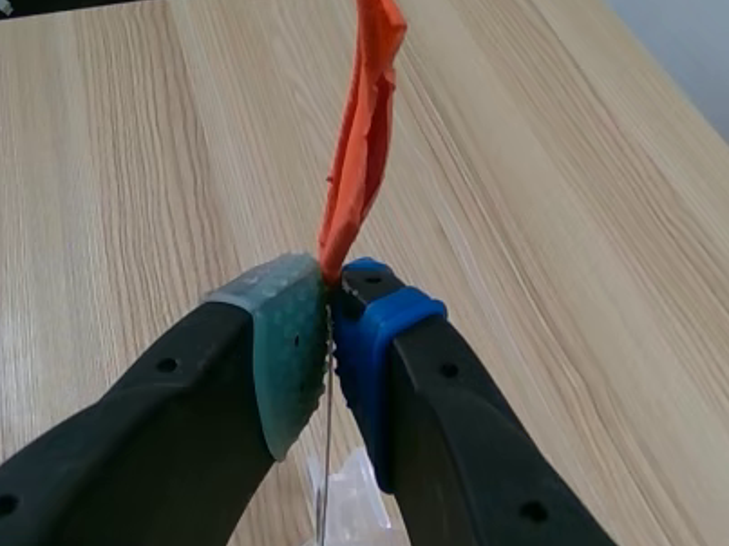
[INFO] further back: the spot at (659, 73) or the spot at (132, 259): the spot at (659, 73)
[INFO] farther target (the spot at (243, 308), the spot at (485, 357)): the spot at (485, 357)
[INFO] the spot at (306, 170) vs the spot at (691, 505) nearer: the spot at (691, 505)
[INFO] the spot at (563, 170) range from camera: 21 in
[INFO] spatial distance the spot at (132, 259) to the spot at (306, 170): 5 in
